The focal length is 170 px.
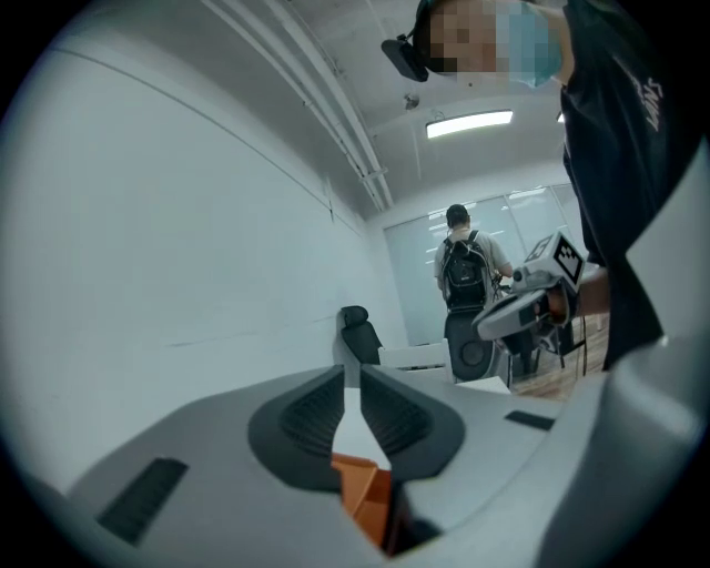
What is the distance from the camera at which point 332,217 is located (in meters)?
1.634

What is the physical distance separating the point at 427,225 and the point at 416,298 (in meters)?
1.241

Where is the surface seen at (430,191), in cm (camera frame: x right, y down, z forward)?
(136.3, -163.5, 256.8)

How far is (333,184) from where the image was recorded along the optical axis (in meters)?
1.949

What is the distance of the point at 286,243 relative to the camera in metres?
0.931

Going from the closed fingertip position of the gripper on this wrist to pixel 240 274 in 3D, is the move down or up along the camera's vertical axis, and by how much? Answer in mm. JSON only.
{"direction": "up", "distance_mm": 93}

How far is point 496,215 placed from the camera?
2.114 m

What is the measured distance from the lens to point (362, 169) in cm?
181.0

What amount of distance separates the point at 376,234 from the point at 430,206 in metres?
1.063

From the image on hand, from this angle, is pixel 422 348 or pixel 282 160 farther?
pixel 282 160

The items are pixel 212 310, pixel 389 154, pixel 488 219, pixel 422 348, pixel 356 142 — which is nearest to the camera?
pixel 212 310

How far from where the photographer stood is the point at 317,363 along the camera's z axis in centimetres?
91.8

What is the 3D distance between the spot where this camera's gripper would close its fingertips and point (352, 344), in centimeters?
106.3

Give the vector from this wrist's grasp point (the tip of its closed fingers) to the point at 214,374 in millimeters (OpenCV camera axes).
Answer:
(-467, 247, 308)

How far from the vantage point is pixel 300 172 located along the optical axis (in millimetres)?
1276

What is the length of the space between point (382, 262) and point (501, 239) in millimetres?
2009

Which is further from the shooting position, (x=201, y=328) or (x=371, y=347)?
(x=371, y=347)

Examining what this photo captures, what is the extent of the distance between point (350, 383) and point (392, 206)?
279.8cm

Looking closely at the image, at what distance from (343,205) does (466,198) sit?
2.107 meters

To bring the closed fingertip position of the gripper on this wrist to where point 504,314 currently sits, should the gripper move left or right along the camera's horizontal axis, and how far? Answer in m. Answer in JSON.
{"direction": "right", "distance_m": 0.168}

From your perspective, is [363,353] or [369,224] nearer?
[363,353]

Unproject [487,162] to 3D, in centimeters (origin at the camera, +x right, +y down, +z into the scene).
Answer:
(249.4, -226.8, 219.3)

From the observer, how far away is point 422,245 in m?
2.595

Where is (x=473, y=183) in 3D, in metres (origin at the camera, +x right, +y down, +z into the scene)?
(2.089, -1.759, 2.290)

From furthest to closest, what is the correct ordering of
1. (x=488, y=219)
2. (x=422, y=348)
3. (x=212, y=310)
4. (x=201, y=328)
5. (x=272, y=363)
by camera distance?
(x=488, y=219) > (x=422, y=348) > (x=272, y=363) > (x=212, y=310) > (x=201, y=328)

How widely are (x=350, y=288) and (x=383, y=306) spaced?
1.130 metres

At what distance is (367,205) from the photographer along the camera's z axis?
295.7cm
